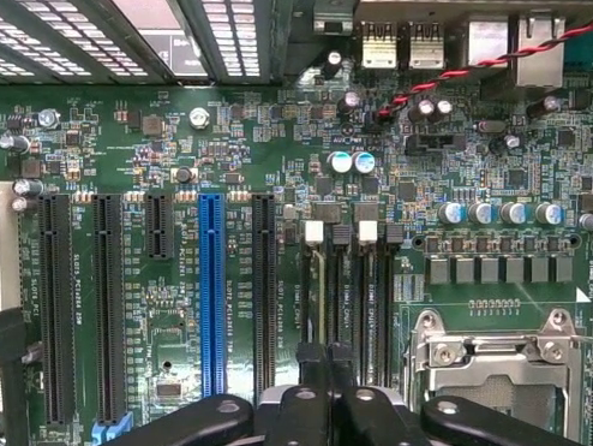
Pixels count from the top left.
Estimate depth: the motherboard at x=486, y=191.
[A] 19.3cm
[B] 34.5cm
[A]

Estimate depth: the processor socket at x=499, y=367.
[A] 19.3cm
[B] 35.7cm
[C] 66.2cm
[A]

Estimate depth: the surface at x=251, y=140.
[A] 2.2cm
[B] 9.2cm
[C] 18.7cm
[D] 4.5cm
[C]

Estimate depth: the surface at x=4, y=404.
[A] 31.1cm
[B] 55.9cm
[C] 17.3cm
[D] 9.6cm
[C]

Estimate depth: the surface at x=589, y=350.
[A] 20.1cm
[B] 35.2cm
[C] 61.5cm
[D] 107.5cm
[A]

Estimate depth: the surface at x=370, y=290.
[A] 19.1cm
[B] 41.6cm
[A]

